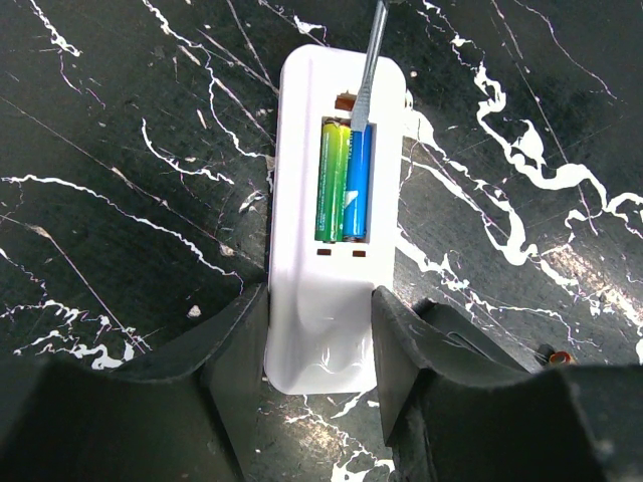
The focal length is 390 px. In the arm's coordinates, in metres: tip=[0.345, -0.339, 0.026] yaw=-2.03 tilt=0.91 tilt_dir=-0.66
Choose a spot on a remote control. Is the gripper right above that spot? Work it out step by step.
Remote control: pixel (332, 291)
Going straight down, the gripper lands at: (317, 295)
Offset right in the image ≈ 0.004 m
Offset up in the image ≈ 0.002 m
Image right, in the arm's axes = (cos(yaw), sin(yaw)) = (cos(-2.03), sin(-2.03)) = (-0.443, -0.896)
Image up, in the arm's axes = (-sin(yaw), cos(yaw)) = (0.896, -0.443)
Move = offset right · image right + offset up · image up = 0.004 · (-0.443, -0.896) + 0.002 · (0.896, -0.443) = (0.000, -0.004) m
Target = tip + move = (0.345, -0.339) + (0.000, -0.004) = (0.345, -0.343) m
Length of the move = √(0.000² + (-0.004)²) = 0.004 m
Lined up (within 0.02 m)? 0.004 < 0.02, so yes
